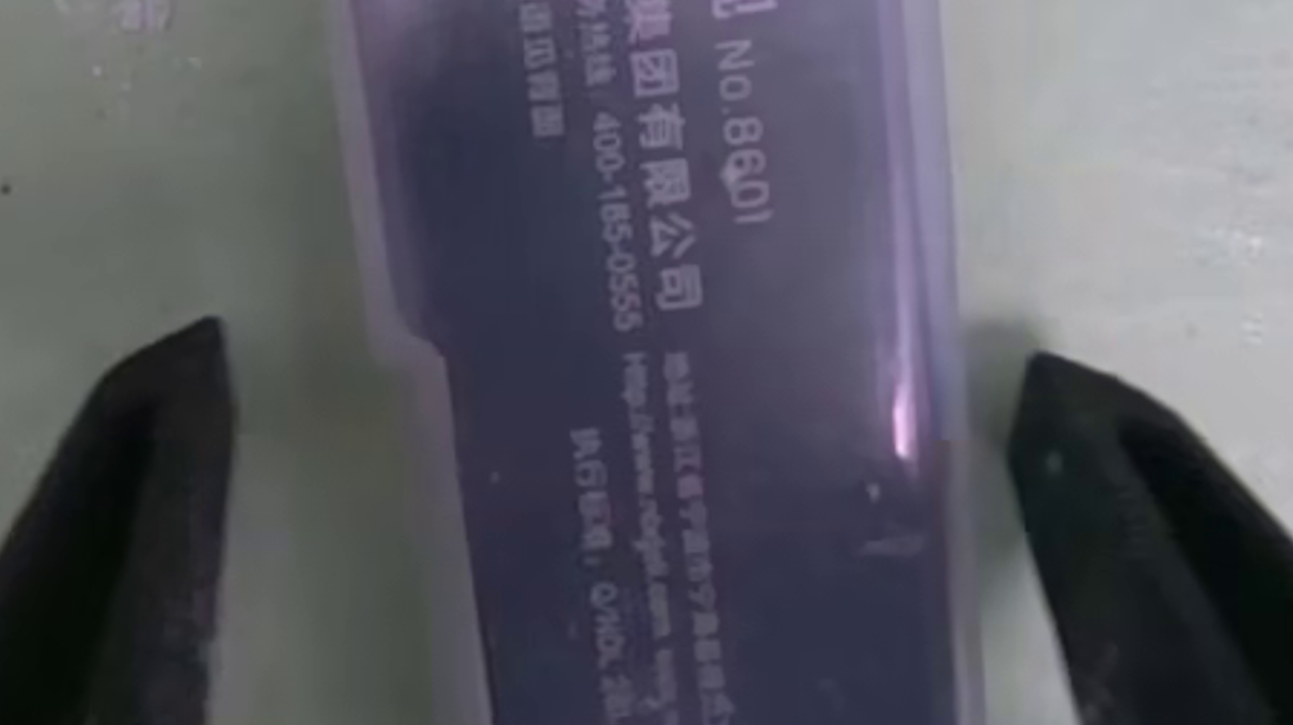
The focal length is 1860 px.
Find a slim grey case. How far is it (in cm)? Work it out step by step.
Pixel: (643, 582)
Opposite edges: (446, 447), (960, 407)
Span in the image = sqrt((960 - 446)^2 + (447 - 407)^2) = 516 px
Physical span: about 3.2 cm
Distance from the camera = focal length * physical span / span in the image = 1860 * 3.2 / 516 = 11.5 cm
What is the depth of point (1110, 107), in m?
0.123
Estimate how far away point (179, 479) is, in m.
0.118
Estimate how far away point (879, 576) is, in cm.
11.6
